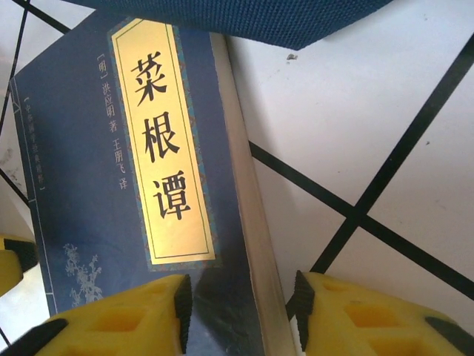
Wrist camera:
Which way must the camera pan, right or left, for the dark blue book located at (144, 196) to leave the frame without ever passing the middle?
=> right
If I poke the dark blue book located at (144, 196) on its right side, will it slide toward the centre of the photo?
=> no
